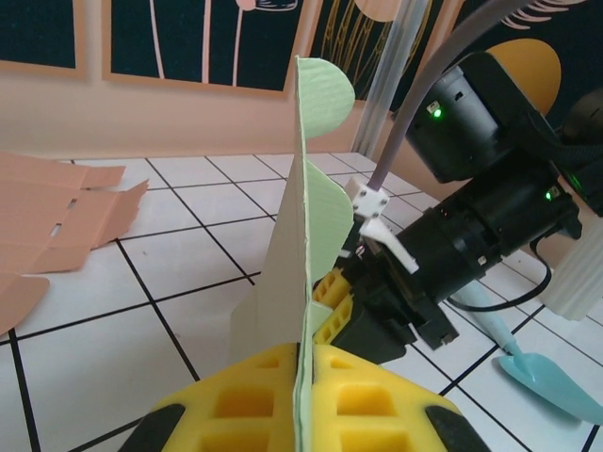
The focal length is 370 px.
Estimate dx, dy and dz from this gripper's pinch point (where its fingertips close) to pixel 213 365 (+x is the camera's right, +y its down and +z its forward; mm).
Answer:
(-69, 73, 196)

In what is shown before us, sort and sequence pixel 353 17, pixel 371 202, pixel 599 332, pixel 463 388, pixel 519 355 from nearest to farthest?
pixel 371 202 < pixel 463 388 < pixel 519 355 < pixel 599 332 < pixel 353 17

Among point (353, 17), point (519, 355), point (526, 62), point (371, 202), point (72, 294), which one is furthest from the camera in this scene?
point (353, 17)

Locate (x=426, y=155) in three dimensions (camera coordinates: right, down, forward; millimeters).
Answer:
(83, -47, 243)

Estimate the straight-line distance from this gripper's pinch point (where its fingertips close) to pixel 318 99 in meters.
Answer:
0.106

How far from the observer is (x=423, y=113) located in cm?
22.7

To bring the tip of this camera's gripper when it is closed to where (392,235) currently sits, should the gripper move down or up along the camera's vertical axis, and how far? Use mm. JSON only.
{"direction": "up", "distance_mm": 29}

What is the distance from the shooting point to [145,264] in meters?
0.368

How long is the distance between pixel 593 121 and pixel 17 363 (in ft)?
1.294

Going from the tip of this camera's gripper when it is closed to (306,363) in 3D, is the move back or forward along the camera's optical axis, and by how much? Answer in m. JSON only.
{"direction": "back", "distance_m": 0.018}

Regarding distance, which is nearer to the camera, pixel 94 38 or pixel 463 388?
pixel 463 388

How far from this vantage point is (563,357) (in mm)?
412

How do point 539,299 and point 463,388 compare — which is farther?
point 539,299

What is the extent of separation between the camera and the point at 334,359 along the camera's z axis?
0.270ft

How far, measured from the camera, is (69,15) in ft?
1.490

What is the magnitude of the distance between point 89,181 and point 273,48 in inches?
15.50

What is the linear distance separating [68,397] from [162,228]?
8.53 inches

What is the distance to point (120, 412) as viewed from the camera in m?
0.241

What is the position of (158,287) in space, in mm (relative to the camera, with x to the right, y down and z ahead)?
(-131, 56, 346)

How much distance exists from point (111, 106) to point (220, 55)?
18.7 cm

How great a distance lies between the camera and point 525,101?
0.708 ft

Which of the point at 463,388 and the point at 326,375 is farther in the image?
the point at 463,388

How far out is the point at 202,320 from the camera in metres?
0.326

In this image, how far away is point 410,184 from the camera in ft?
2.791

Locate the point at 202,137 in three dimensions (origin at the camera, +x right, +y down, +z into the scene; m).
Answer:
(-0.171, -0.160, 0.653)

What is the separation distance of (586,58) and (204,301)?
693 mm

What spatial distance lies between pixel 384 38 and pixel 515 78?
0.285 meters
